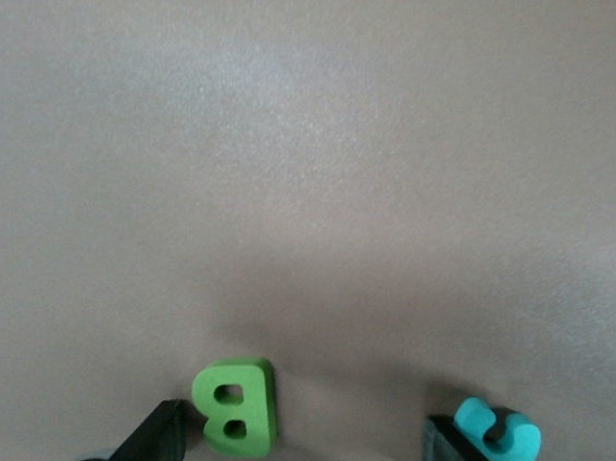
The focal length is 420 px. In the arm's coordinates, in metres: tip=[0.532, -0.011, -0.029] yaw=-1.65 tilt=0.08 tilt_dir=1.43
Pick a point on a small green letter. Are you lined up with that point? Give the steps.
Small green letter: pixel (234, 389)
Spot straight below the gripper: (308, 423)
Offset right in the picture ≈ -0.020 m
Offset up in the picture ≈ 0.023 m
Picture right, in the arm's axes = (cos(yaw), sin(yaw)) = (cos(-1.65), sin(-1.65)) = (-0.079, -0.997)
Picture up, in the arm's axes = (-sin(yaw), cos(yaw)) = (0.997, -0.079)
Move = offset right · picture right + offset up · picture up = -0.020 · (-0.079, -0.997) + 0.023 · (0.997, -0.079) = (0.025, 0.018) m
New position = tip + move = (0.532, -0.011) + (0.025, 0.018) = (0.557, 0.007) m
Distance to move = √(0.025² + 0.018²) = 0.031 m
Lined up (within 0.02 m)? 0.031 ≥ 0.02, so no
